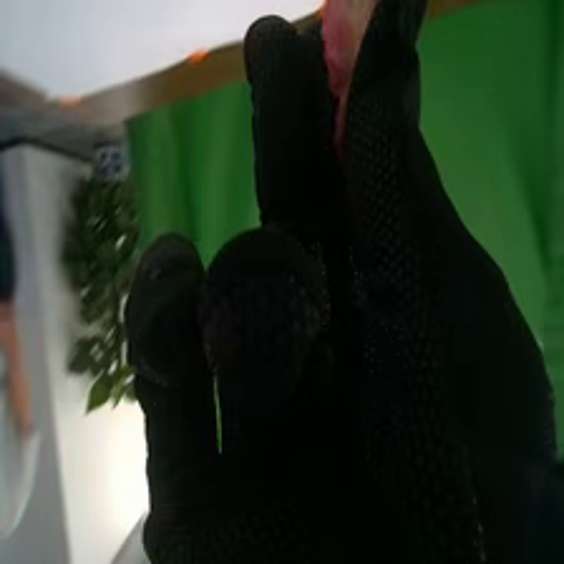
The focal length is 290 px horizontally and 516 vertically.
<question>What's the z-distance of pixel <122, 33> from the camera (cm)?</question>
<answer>25.0 cm</answer>
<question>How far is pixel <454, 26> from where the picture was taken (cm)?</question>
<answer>98.3 cm</answer>
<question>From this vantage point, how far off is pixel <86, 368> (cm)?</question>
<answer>262.3 cm</answer>
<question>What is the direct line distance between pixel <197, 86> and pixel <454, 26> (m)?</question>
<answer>1.012 m</answer>
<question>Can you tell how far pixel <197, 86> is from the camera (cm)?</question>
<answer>34.7 cm</answer>
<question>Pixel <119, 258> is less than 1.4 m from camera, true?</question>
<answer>No</answer>
